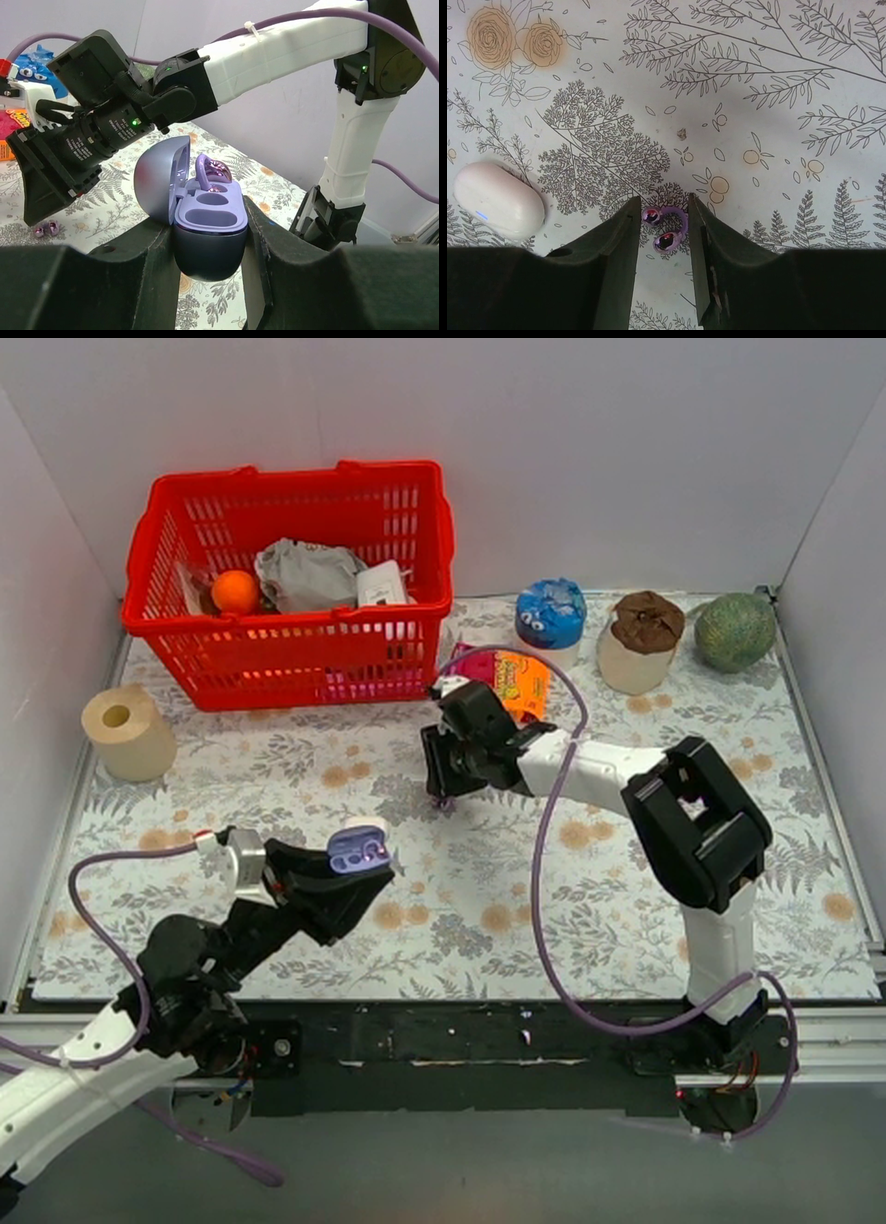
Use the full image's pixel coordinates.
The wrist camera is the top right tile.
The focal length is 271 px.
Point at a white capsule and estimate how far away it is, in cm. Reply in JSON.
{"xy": [498, 199], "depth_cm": 17.3}
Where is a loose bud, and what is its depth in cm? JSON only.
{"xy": [665, 242], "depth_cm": 16.8}
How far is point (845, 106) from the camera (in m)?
0.136
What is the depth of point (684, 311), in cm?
18.0
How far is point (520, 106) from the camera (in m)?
0.183
